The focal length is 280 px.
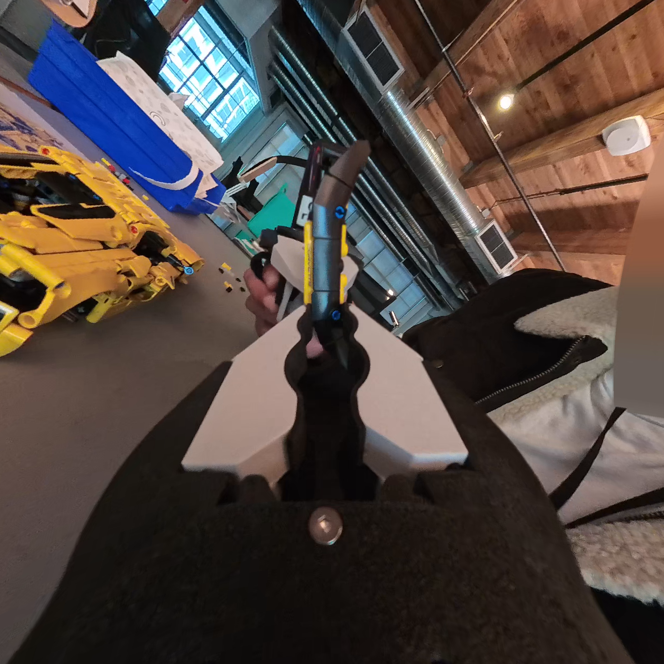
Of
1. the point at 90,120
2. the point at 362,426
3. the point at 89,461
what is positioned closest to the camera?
the point at 362,426

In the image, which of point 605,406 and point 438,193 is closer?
point 605,406

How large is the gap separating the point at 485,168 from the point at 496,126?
0.43 meters

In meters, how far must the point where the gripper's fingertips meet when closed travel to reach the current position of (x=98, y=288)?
0.14

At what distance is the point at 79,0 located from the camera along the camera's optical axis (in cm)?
35.9

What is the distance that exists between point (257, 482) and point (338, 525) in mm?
19

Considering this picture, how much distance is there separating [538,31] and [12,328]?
3.76m

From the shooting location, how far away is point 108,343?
19.2 centimetres

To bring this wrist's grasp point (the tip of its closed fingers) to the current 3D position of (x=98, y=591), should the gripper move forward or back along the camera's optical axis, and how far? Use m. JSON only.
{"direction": "back", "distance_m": 0.107}

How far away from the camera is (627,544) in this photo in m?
0.16

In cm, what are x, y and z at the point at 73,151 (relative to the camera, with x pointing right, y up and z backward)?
(-36.0, 25.1, -38.8)

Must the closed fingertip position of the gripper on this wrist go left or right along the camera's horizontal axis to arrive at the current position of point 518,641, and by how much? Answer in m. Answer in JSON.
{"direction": "right", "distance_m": 0.025}

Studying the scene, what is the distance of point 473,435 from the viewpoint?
2.76 inches

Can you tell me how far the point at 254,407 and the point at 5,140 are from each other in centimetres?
38.8

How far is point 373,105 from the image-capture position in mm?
3286

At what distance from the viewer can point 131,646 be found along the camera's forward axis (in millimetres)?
38

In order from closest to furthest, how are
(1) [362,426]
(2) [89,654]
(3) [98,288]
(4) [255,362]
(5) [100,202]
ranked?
(2) [89,654], (1) [362,426], (4) [255,362], (3) [98,288], (5) [100,202]

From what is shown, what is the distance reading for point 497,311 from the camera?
0.37 meters

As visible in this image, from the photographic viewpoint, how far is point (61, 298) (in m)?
0.14

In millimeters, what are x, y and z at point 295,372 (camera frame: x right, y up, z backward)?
(-13, -14, -98)

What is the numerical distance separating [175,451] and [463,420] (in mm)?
73

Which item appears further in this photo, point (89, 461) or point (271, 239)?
point (271, 239)

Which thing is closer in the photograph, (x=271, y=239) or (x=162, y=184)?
(x=271, y=239)

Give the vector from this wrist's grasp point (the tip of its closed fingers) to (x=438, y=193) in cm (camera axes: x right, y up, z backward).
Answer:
(139.8, 180.0, -349.7)

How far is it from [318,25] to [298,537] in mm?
4455

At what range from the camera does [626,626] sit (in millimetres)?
151

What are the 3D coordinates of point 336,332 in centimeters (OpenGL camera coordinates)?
(0.2, 0.0, -13.8)
